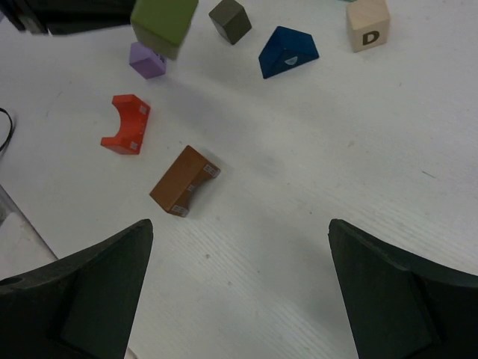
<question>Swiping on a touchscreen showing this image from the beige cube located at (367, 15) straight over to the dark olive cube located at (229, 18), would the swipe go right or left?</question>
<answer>left</answer>
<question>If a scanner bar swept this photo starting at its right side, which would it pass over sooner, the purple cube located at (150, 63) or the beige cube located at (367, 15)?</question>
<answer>the beige cube</answer>
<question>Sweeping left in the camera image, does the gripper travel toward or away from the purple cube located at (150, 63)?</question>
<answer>toward</answer>
